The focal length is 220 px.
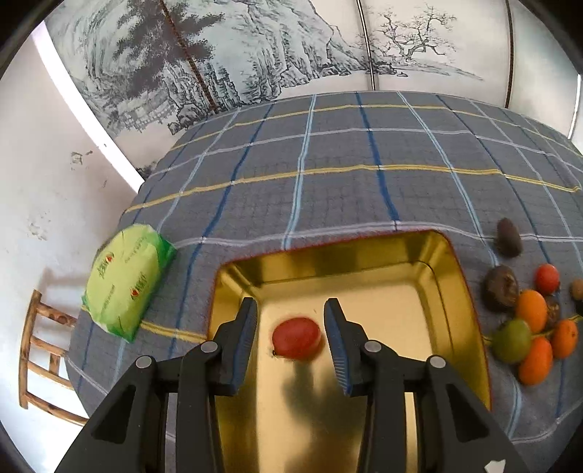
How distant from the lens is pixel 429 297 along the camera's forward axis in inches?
6.22

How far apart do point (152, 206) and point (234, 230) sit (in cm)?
21.4

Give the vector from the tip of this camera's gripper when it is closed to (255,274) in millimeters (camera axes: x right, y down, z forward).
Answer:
(-28, -12, 50)

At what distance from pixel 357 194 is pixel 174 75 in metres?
0.682

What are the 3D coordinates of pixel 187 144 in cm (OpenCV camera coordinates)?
(-25.2, -25.2, 47.1)

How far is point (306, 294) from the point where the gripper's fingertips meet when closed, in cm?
6.1

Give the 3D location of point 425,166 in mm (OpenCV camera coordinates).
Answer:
(177, -106, 240)

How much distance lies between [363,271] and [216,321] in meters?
0.126

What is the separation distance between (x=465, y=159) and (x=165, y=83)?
0.802 metres

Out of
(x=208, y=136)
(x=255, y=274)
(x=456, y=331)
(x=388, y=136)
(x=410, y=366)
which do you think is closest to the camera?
(x=410, y=366)

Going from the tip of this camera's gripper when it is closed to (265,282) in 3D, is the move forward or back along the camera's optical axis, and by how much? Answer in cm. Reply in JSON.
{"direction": "forward", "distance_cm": 6.3}

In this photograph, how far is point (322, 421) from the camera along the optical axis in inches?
5.04

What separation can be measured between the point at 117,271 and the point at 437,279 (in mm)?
316

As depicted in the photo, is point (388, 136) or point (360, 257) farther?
point (388, 136)

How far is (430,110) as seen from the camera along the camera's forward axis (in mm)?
324

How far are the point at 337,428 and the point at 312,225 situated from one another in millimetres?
188

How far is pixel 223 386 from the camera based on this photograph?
0.063 metres

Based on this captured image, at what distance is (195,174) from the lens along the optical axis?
0.363 meters

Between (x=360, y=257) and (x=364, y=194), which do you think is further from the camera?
(x=364, y=194)

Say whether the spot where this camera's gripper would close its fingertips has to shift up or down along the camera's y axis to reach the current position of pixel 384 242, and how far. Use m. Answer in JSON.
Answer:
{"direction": "up", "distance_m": 0.038}

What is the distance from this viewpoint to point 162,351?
18.5 centimetres

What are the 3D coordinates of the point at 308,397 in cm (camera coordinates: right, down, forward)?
(1.4, 11.4, 14.1)

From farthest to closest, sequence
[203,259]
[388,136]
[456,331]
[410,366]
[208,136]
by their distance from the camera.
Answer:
1. [208,136]
2. [388,136]
3. [203,259]
4. [456,331]
5. [410,366]

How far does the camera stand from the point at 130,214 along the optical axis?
0.361 meters

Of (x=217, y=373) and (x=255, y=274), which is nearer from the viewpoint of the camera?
(x=217, y=373)

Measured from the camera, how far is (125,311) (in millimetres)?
188

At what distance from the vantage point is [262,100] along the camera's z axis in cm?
58.0
